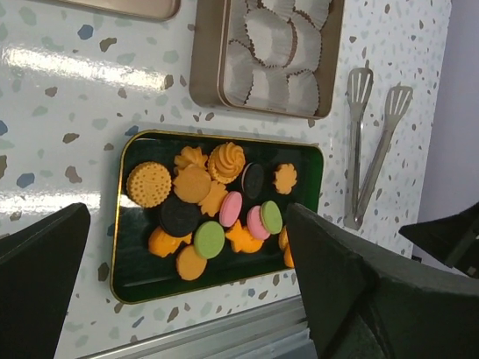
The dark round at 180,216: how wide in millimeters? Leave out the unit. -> 43
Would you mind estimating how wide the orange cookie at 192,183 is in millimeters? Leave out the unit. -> 40
